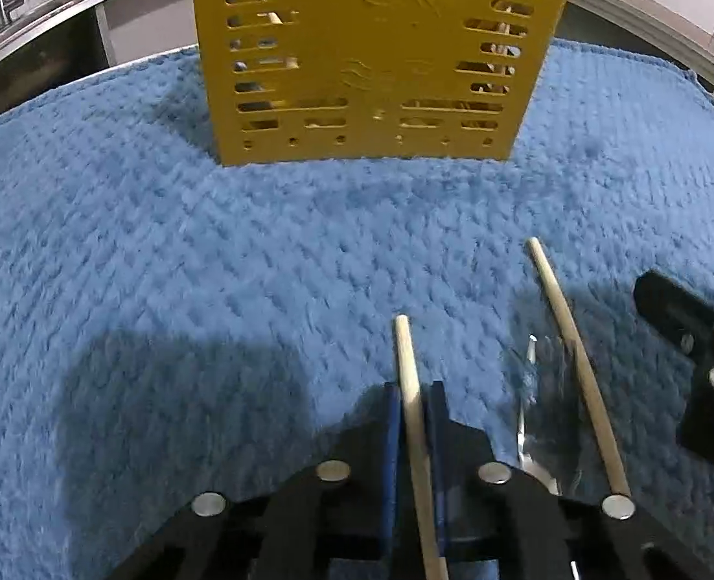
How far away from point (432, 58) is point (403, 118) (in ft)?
0.11

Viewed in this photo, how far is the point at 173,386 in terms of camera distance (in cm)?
12.3

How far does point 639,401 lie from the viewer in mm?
121

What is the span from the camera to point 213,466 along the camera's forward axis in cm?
10.9

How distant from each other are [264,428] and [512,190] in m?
0.15

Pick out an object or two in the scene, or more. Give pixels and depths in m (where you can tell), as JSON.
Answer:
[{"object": "clear plastic wrapper", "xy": [542, 402]}, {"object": "yellow slotted utensil holder", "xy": [374, 34], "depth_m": 0.135}, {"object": "blue towel", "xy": [153, 246], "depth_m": 0.155}, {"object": "wooden chopstick", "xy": [413, 395], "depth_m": 0.119}]

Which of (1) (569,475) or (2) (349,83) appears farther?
(2) (349,83)

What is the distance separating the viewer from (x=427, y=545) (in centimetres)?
9.6

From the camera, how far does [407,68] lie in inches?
5.86

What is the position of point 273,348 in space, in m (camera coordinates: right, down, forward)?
(-0.028, 0.020, 0.132)

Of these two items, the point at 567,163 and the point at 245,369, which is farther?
the point at 567,163

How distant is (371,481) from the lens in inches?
3.03

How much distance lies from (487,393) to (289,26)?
0.15 metres

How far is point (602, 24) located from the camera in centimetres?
68.3

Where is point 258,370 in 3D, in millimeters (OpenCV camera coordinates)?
(-33, 26, 128)

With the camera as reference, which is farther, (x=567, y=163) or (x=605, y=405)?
(x=567, y=163)

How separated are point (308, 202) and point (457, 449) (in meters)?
0.12

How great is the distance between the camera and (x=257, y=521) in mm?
70
